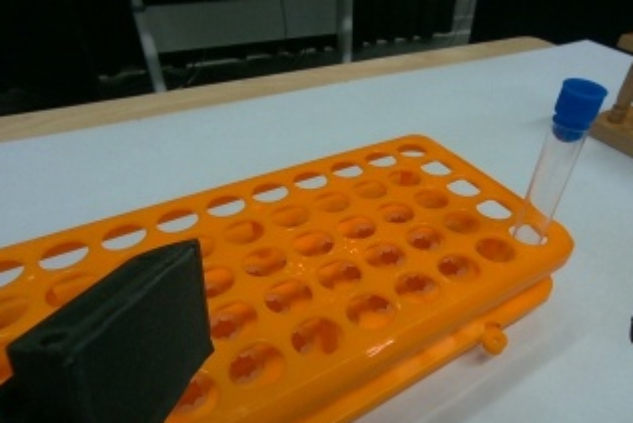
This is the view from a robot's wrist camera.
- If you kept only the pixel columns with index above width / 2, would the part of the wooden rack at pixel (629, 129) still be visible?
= yes
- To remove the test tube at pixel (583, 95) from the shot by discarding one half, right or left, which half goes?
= right
